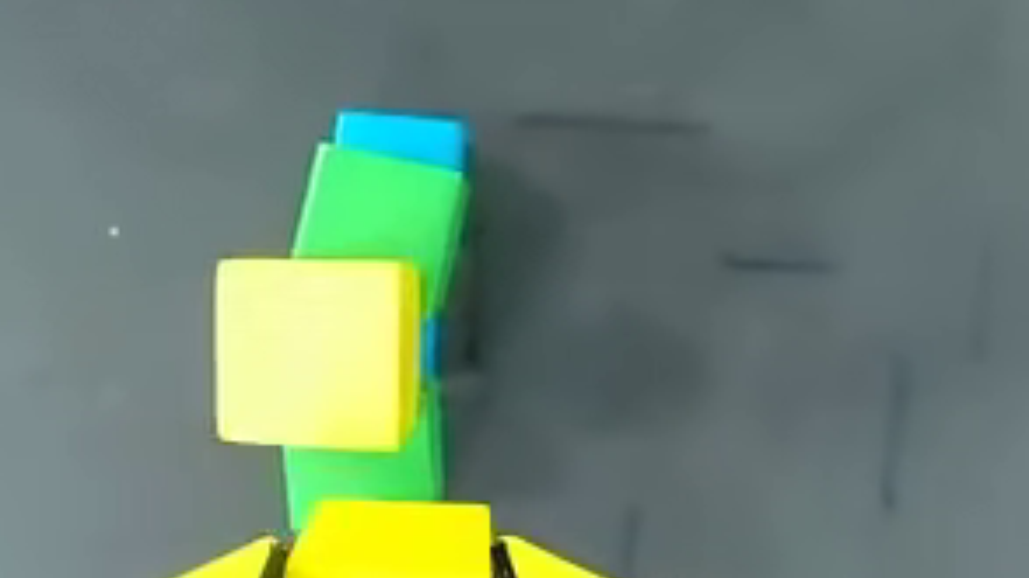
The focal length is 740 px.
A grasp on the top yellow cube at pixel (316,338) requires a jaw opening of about 0.03 m.
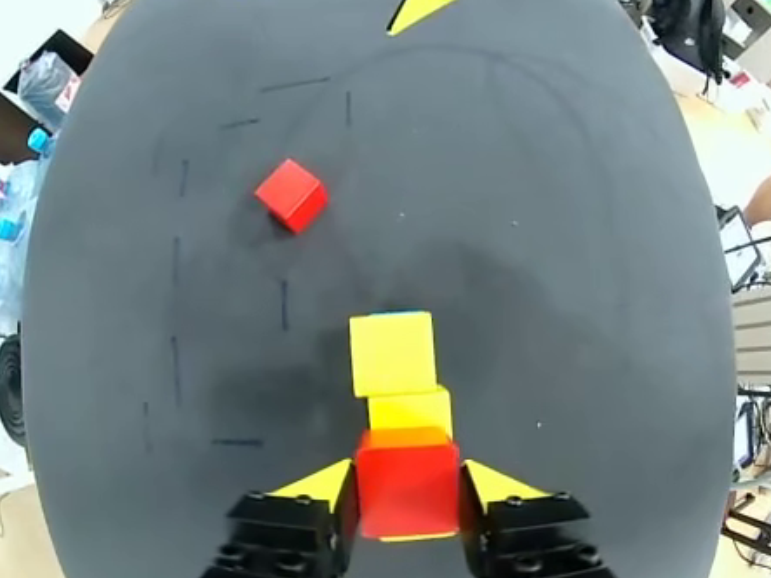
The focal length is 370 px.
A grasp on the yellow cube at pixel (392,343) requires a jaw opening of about 0.03 m.
